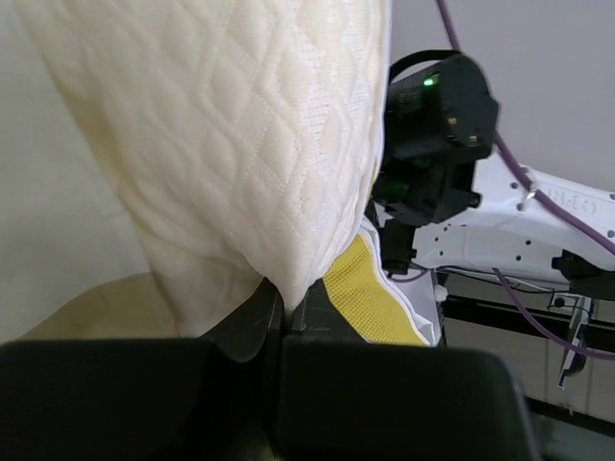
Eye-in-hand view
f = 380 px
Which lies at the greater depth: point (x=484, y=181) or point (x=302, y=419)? Point (x=484, y=181).
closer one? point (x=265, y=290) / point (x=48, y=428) Point (x=48, y=428).
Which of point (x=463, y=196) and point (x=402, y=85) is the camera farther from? Point (x=463, y=196).
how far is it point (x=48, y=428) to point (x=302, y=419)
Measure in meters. 0.020 m.
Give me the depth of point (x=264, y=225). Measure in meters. 0.109 m.
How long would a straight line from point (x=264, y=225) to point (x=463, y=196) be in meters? 0.242 m.
